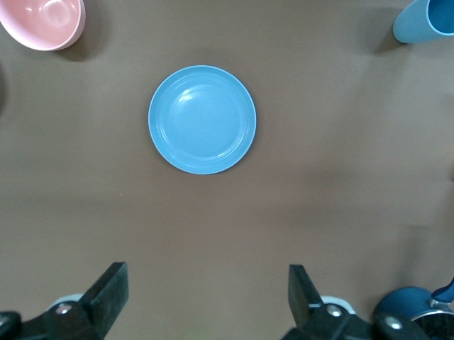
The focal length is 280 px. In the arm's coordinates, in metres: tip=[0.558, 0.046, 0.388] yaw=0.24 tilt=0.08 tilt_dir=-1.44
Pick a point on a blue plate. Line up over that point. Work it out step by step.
Blue plate: pixel (202, 119)
Going straight down, the gripper lands at: (223, 163)
Gap right in the picture ≈ -0.038 m
Gap up in the picture ≈ 0.084 m
Picture right, in the arm's axes = (cos(yaw), sin(yaw)) = (cos(0.24), sin(0.24)) = (0.971, 0.238)
Picture up, in the arm's axes = (-sin(yaw), cos(yaw)) = (-0.238, 0.971)
Move = gap right × picture right + gap up × picture up = -0.038 × (0.971, 0.238) + 0.084 × (-0.238, 0.971) = (-0.057, 0.073) m
Target = tip + move = (0.558, 0.046) + (-0.057, 0.073) = (0.501, 0.119) m
Length of the move = √((-0.057)² + 0.073²) = 0.093 m
Already lined up (within 0.02 m)? 0.093 ≥ 0.02, so no
